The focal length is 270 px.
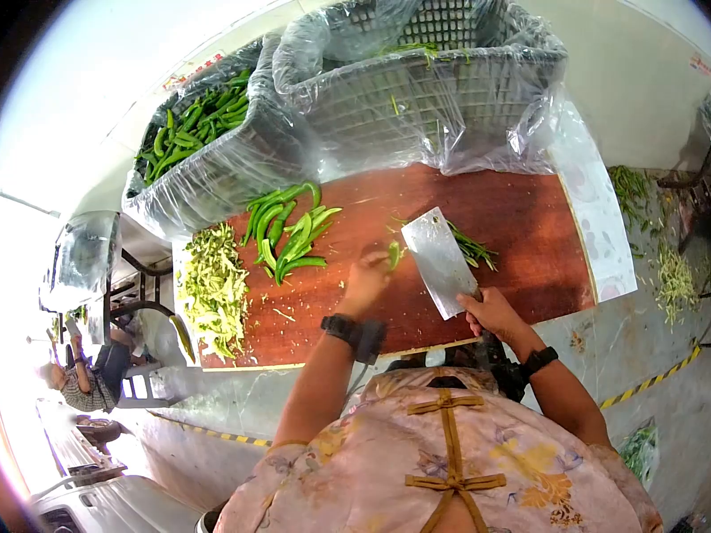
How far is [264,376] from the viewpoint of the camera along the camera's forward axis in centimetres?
134.2

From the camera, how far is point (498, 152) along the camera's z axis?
482 millimetres

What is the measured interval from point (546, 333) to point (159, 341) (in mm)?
2423

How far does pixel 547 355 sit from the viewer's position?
308 millimetres

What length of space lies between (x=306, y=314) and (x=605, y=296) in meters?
0.657

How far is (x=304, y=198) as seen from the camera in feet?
2.065

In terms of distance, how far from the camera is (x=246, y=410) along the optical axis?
53.03 inches

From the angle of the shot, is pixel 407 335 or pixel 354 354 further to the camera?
pixel 407 335

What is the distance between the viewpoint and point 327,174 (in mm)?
619

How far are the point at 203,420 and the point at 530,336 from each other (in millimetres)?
1837

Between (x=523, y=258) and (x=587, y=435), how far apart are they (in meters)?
0.355

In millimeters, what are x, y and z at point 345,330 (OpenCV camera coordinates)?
(-16, 97, 410)

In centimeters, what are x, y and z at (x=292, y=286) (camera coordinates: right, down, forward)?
(-13.8, 4.2, 58.8)

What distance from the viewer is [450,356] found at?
3.626ft

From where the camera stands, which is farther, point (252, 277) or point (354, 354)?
point (252, 277)

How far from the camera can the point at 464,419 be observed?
0.223 meters

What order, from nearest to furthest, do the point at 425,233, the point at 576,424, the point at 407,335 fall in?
the point at 576,424 → the point at 425,233 → the point at 407,335

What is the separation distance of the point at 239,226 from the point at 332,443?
0.575m

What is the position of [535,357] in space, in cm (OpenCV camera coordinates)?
(25.6, 12.9, 31.3)

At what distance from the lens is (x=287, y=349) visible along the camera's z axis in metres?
0.571

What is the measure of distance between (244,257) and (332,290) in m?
0.256

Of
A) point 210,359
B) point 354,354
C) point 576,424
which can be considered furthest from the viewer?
point 210,359
